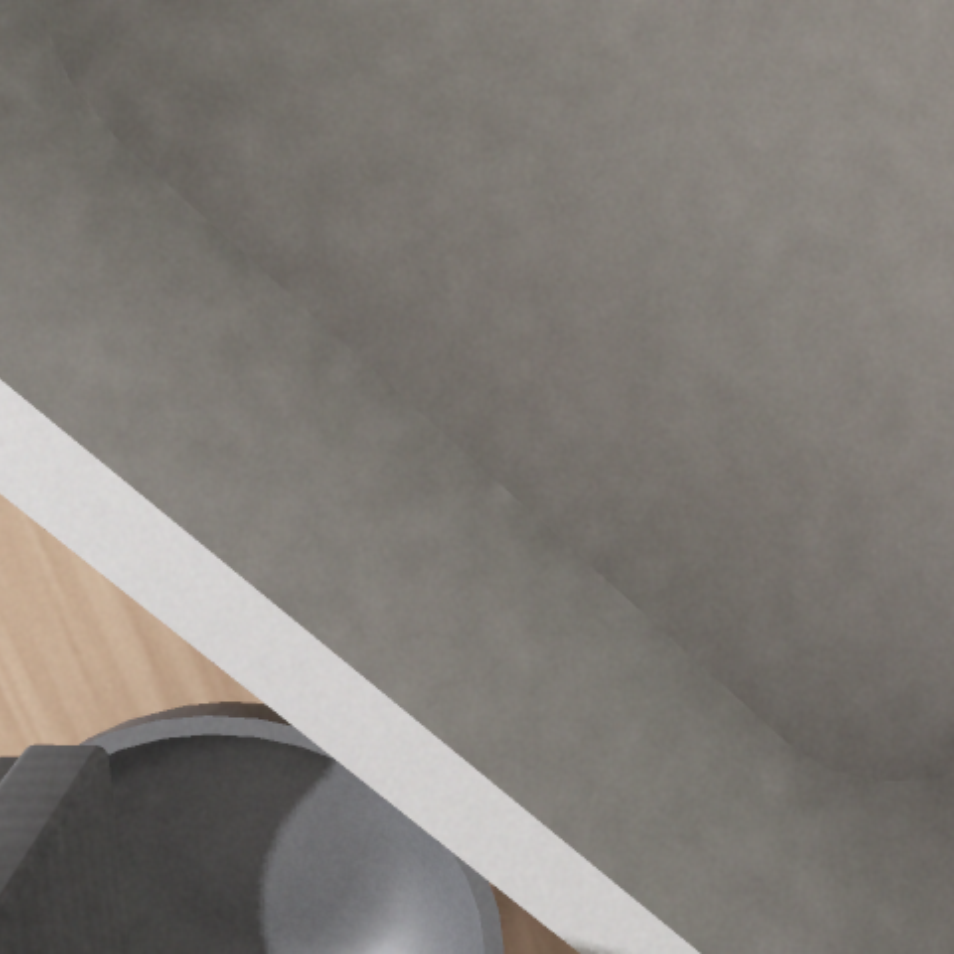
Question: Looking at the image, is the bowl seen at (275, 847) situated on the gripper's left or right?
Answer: left

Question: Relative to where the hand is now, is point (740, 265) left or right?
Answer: right

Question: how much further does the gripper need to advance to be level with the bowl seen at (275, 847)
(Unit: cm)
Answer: 7.1

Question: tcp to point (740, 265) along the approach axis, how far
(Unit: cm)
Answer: 7.0

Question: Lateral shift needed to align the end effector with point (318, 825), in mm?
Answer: 41 to the left

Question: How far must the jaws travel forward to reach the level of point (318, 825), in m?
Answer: 0.071

